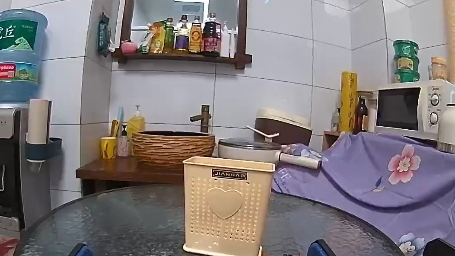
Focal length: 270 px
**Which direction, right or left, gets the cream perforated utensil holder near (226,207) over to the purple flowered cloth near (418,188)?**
right

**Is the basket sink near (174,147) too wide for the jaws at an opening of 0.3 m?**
Nope

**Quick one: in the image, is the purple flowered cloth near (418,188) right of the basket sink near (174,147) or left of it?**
right

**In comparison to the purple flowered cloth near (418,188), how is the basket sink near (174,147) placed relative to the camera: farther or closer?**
farther

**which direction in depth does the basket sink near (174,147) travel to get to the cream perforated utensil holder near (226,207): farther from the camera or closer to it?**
closer

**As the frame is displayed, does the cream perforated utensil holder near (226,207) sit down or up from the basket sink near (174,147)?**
down

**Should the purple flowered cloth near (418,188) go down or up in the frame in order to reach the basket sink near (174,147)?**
up

